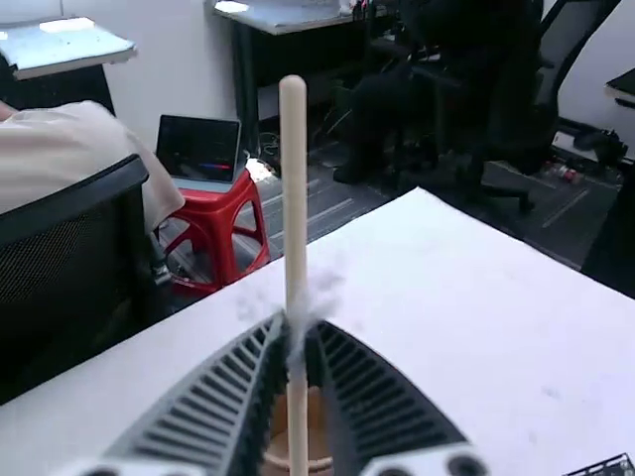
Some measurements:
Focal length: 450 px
Q1. I need to know which is nearer the camera, the spot at column 128, row 26 or the spot at column 51, row 124. Tell me briefly.
A1. The nearer one is the spot at column 51, row 124.

Q2. I'd like the distance from the camera to the spot at column 588, row 390. Tell me briefly.
A2. It's roughly 499 mm from the lens.

Q3. how far the spot at column 68, row 436 from the spot at column 128, row 26
Tell me briefly.
A3. That's roughly 1786 mm.

Q4. Identify whichever of the spot at column 338, row 315 and the spot at column 233, row 109 lies farther from the camera. Tell me briefly.
A4. The spot at column 233, row 109 is farther.

